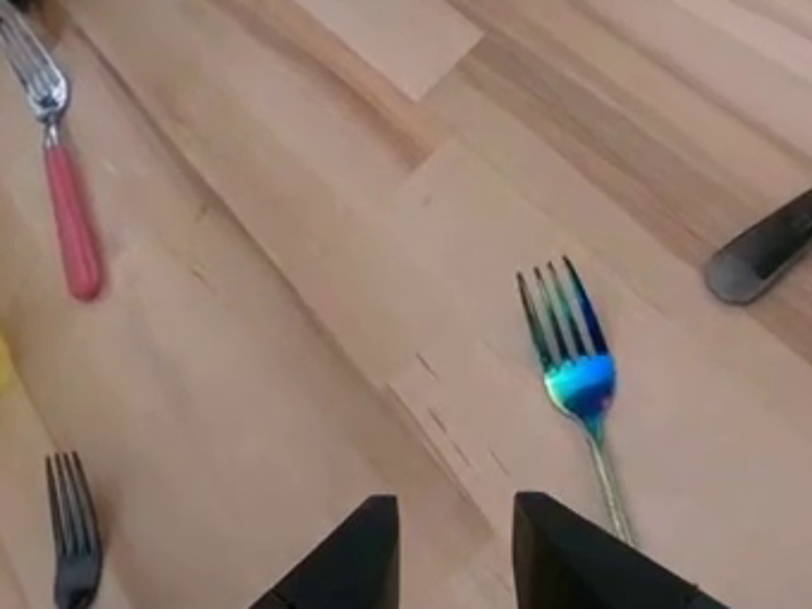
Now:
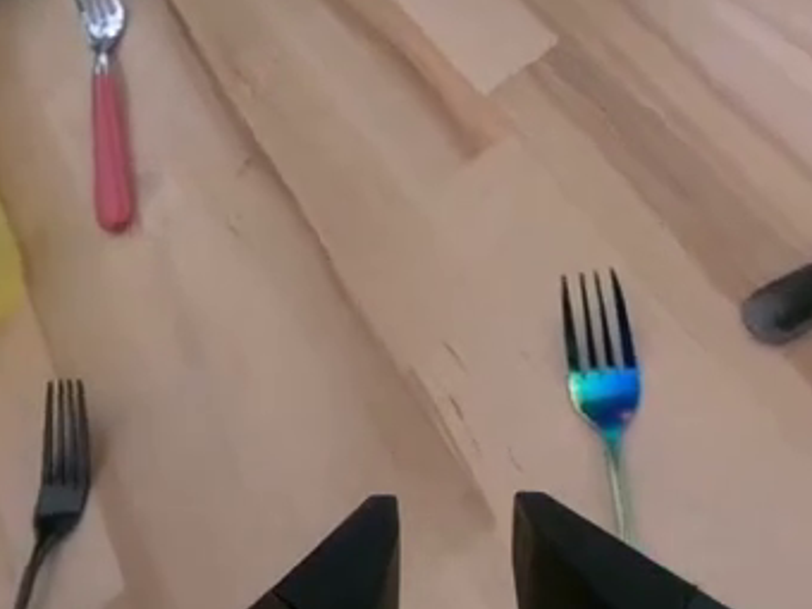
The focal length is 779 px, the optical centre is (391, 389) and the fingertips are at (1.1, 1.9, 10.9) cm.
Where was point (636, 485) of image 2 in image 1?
[624, 473]
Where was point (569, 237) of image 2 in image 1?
[520, 226]
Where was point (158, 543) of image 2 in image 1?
[174, 599]
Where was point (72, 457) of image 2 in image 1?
[81, 528]
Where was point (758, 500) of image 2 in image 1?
[748, 469]
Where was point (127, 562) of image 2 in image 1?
out of view
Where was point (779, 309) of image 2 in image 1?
[741, 268]
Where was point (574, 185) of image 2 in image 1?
[518, 175]
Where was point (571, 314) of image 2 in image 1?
[534, 308]
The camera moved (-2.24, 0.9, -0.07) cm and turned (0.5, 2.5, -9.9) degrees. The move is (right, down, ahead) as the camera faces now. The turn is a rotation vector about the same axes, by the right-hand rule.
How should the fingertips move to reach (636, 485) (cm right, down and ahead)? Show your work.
In image 1: (624, 473)
Lens distortion: small
Without the rotation = (624, 473) rotated by (-0.5, -2.5, 9.9) degrees = (570, 514)
Disparity in x = 570 - 636 = -66 px
Pixels from centre = 570 - 391 = 179 px
Depth = (focal length · move right - pixels from centre · move ahead) / disparity = (779 · (-2.24) - 179 · (-0.07)) / (-66) = (-1744.96 - (-12.53)) / (-66) = -1732.43 / (-66) = 26.2 cm
Right of the camera = (x - centre x) · depth / focal length = (636 - 391) · 26.2 / 779 = 8.2 cm
Down from the camera = (y - centre y) · depth / focal length = (485 - 389) · 26.2 / 779 = 3.2 cm
From the fingertips = (right, down, depth) - fingertips = (8.2, 3.2, 26.2) - (1.1, 1.9, 10.9) = (7.1, 1.3, 15.3) cm
If I closed now, would that point be between the fingertips? no
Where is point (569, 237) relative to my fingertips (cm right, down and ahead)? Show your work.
In image 1: (520, 226)
Lens distortion: small
Without the rotation = (520, 226) rotated by (-0.5, -2.5, 9.9) degrees = (511, 256)
Disparity in x = 511 - 569 = -58 px
Pixels from centre = 511 - 391 = 120 px
Depth = (focal length · move right - pixels from centre · move ahead) / disparity = (779 · (-2.24) - 120 · (-0.07)) / (-58) = (-1744.96 - (-8.4)) / (-58) = -1736.56 / (-58) = 29.9 cm
Right of the camera = (x - centre x) · depth / focal length = (569 - 391) · 29.9 / 779 = 6.8 cm
Down from the camera = (y - centre y) · depth / focal length = (237 - 389) · 29.9 / 779 = -5.8 cm
From the fingertips = (right, down, depth) - fingertips = (6.8, -5.8, 29.9) - (1.1, 1.9, 10.9) = (5.7, -7.7, 19.0) cm
If I closed now, would that point be between the fingertips? no
